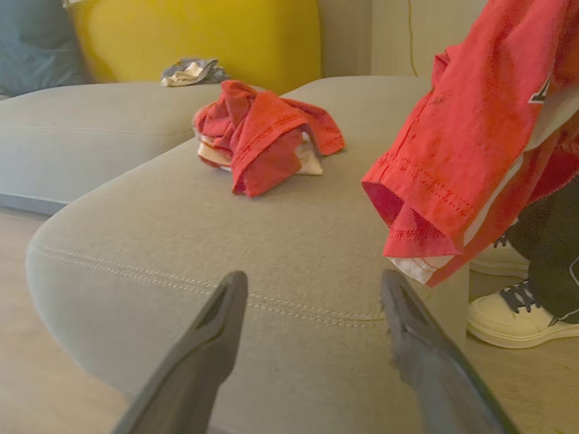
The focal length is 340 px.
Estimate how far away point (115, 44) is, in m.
1.241
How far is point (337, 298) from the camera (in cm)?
30.2
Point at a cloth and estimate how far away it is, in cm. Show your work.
Location: (253, 126)
Endpoints: (221, 91), (298, 171)
Size in the image = √((298 - 221)² + (171 - 91)²) = 111 px
Physical size ≈ 12.0 cm
Distance = focal length · physical size / size in the image = 340 · 12.0 / 111 = 36.8 cm
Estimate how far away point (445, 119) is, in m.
0.173
